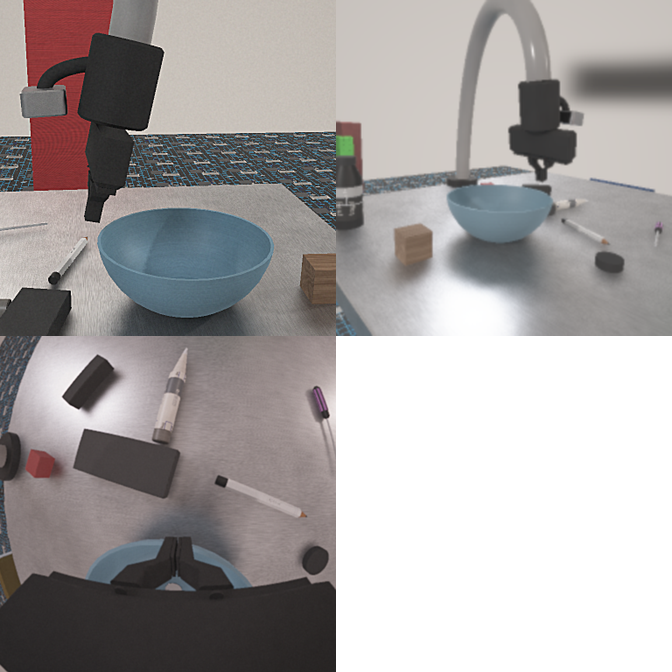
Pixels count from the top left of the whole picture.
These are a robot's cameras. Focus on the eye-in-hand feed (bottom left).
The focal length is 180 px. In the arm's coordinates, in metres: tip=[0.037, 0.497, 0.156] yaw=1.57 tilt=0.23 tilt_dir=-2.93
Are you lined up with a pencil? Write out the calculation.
Pencil: pixel (259, 496)
Going straight down, the gripper lands at: (189, 518)
Error right in the picture ≈ 0.071 m
Error up in the picture ≈ 0.023 m
Picture right, in the arm's axes = (cos(yaw), sin(yaw)) = (cos(1.57), sin(1.57)) = (0.001, 1.000)
Picture up, in the arm's axes = (-sin(yaw), cos(yaw)) = (-1.000, 0.001)
Move = error right * picture right + error up * picture up = 0.071 * (0.001, 1.000) + 0.023 * (-1.000, 0.001) = (-0.023, 0.071) m
Target = tip + move = (0.037, 0.497) + (-0.023, 0.071) = (0.014, 0.568) m
Distance to move = sqrt((-0.023)^2 + 0.071^2) = 0.075 m
Lined up (within 0.02 m)? 0.075 >= 0.02, so no
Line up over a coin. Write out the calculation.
Coin: pixel (172, 587)
Going straight down, the gripper lands at: (189, 518)
Error right in the picture ≈ -0.020 m
Error up in the picture ≈ -0.083 m
Picture right, in the arm's axes = (cos(yaw), sin(yaw)) = (cos(1.57), sin(1.57)) = (0.001, 1.000)
Picture up, in the arm's axes = (-sin(yaw), cos(yaw)) = (-1.000, 0.001)
Move = error right * picture right + error up * picture up = -0.020 * (0.001, 1.000) + (-0.083) * (-1.000, 0.001) = (0.083, -0.020) m
Target = tip + move = (0.037, 0.497) + (0.083, -0.020) = (0.120, 0.477) m
Distance to move = sqrt(0.083^2 + (-0.020)^2) = 0.085 m
Lined up already (within 0.02 m)? 0.085 >= 0.02, so no
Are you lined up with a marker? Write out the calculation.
Marker: pixel (170, 403)
Going straight down, the gripper lands at: (189, 518)
Error right in the picture ≈ -0.015 m
Error up in the picture ≈ 0.118 m
Picture right, in the arm's axes = (cos(yaw), sin(yaw)) = (cos(1.57), sin(1.57)) = (0.001, 1.000)
Picture up, in the arm's axes = (-sin(yaw), cos(yaw)) = (-1.000, 0.001)
Move = error right * picture right + error up * picture up = -0.015 * (0.001, 1.000) + 0.118 * (-1.000, 0.001) = (-0.118, -0.015) m
Target = tip + move = (0.037, 0.497) + (-0.118, -0.015) = (-0.081, 0.482) m
Distance to move = sqrt((-0.118)^2 + (-0.015)^2) = 0.119 m
Lined up (within 0.02 m)? 0.119 >= 0.02, so no
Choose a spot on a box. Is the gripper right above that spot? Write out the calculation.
Box: pixel (126, 462)
Going straight down, the gripper lands at: (189, 518)
Error right in the picture ≈ -0.058 m
Error up in the picture ≈ 0.059 m
Picture right, in the arm's axes = (cos(yaw), sin(yaw)) = (cos(1.57), sin(1.57)) = (0.001, 1.000)
Picture up, in the arm's axes = (-sin(yaw), cos(yaw)) = (-1.000, 0.001)
Move = error right * picture right + error up * picture up = -0.058 * (0.001, 1.000) + 0.059 * (-1.000, 0.001) = (-0.059, -0.058) m
Target = tip + move = (0.037, 0.497) + (-0.059, -0.058) = (-0.022, 0.439) m
Distance to move = sqrt((-0.059)^2 + (-0.058)^2) = 0.083 m
Lined up (within 0.02 m)? 0.083 >= 0.02, so no
